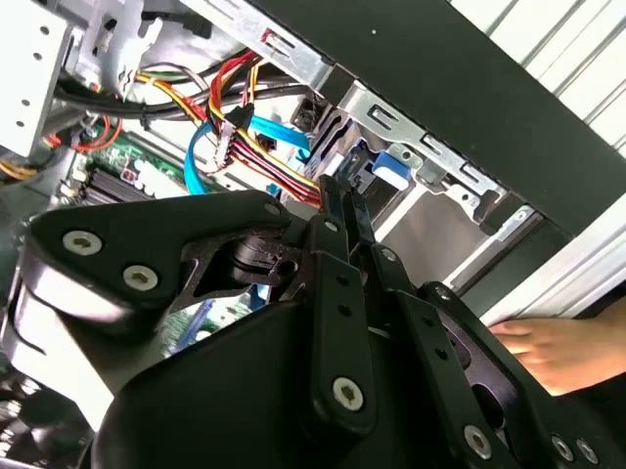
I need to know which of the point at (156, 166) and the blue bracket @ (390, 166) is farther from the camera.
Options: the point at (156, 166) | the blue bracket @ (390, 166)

the point at (156, 166)

